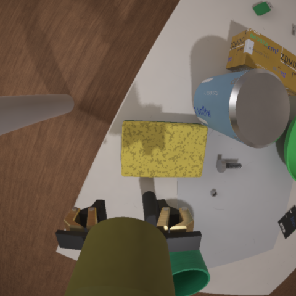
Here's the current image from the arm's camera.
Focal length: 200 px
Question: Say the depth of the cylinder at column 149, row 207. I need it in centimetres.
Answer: Looks like 24.1 cm.

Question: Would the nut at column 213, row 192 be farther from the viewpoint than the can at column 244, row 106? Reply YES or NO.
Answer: YES

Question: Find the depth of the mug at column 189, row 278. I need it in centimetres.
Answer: Estimated at 25.1 cm.

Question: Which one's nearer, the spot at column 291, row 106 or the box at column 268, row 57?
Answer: The nearer one is the box at column 268, row 57.

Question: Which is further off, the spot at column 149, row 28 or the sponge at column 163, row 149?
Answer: My answer is the spot at column 149, row 28.

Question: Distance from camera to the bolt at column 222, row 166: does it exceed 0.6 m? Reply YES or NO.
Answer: NO

